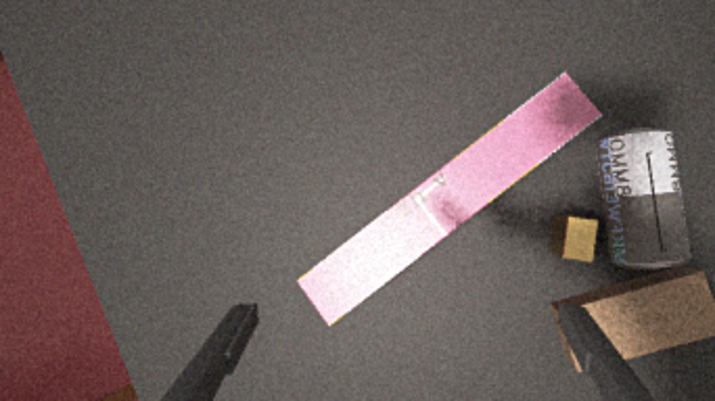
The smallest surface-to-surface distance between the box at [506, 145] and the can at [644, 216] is 29 millimeters.
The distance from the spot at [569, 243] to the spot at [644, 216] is 70 millimeters.
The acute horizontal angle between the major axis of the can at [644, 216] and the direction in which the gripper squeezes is 84 deg.
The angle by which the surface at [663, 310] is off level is 0 deg.
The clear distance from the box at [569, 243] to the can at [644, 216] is 18 millimeters.
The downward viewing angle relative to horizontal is 78 deg.
